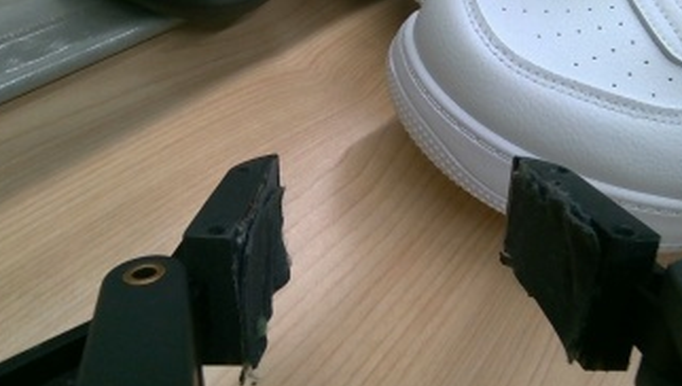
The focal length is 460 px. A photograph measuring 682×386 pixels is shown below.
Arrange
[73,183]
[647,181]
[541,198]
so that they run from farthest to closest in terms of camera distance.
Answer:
[73,183] > [647,181] > [541,198]

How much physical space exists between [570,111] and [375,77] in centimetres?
11.0

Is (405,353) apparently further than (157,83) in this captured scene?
No

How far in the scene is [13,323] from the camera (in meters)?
0.147

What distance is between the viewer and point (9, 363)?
0.064 meters

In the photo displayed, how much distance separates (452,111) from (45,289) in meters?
0.155

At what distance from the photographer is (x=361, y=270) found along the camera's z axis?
0.183 metres

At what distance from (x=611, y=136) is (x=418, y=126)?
0.223 ft

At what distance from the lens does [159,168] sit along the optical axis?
0.611 feet

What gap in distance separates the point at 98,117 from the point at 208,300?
14.9 centimetres

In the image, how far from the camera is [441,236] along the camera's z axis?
20.0cm

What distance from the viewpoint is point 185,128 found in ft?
0.651

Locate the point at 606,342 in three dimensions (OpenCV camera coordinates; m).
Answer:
(0.044, 0.025, 0.076)

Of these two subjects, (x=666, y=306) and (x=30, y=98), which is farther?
(x=30, y=98)

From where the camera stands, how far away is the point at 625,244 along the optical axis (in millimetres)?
70

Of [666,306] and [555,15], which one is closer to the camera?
[666,306]

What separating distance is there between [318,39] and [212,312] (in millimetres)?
198

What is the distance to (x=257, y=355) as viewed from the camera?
86 millimetres

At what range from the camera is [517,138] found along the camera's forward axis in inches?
6.41

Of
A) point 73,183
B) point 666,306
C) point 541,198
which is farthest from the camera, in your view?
point 73,183

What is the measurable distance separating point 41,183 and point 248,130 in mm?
82

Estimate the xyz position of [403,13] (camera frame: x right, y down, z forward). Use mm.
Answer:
(38, -108, 272)

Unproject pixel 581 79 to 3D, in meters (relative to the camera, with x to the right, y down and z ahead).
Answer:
(0.083, -0.039, 0.155)
